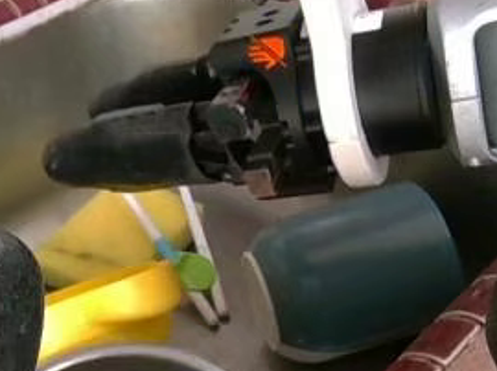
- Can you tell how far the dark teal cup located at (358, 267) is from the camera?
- About 36.0 centimetres from the camera.
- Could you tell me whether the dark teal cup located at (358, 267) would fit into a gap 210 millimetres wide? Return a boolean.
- true
